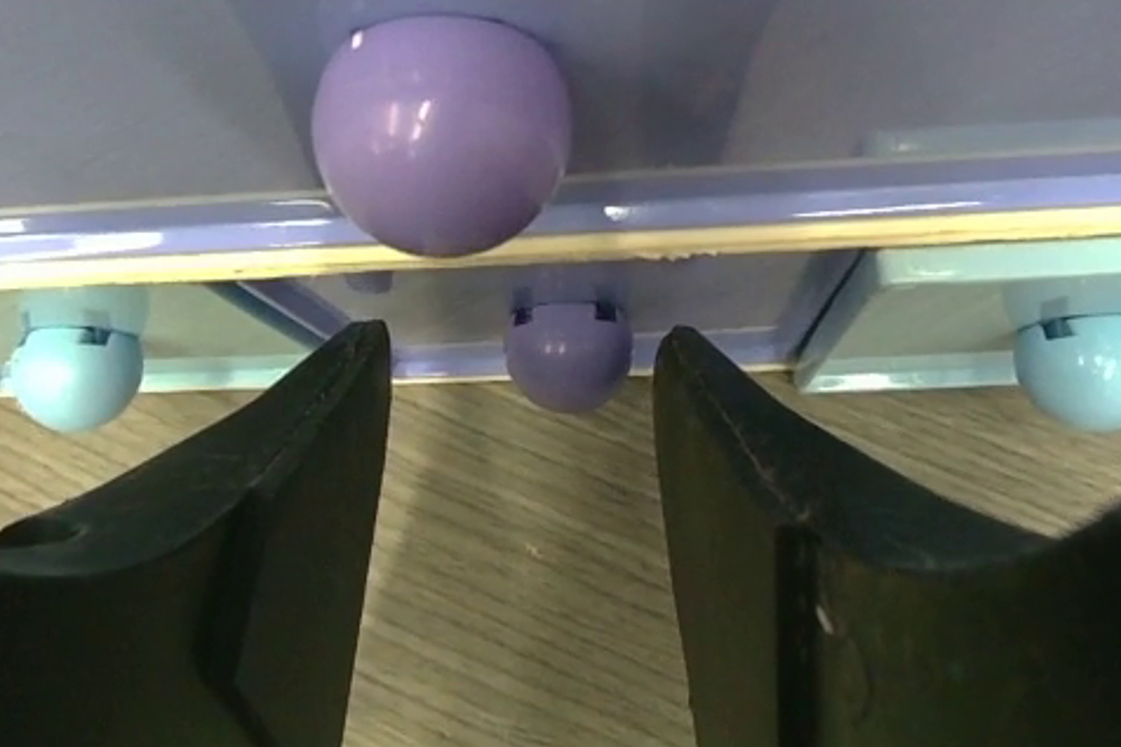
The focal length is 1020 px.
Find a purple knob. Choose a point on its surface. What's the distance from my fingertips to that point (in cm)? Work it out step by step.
Where the fingertips would meet: at (514, 347), depth ≈ 14.9 cm
Purple knob: at (440, 104), depth ≈ 7.5 cm
Ahead = object depth - fingertip depth = 7.5 - 14.9 = -7.4 cm
Right of the fingertips ≈ -0.4 cm
Down from the fingertips ≈ -2.7 cm
Straight-line distance = sqrt(ahead^2 + right^2 + down^2) = sqrt((-7.4)^2 + (-0.4)^2 + (-2.7)^2) = 7.9 cm
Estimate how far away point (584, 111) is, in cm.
9.5
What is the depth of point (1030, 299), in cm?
12.3
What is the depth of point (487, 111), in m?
0.076
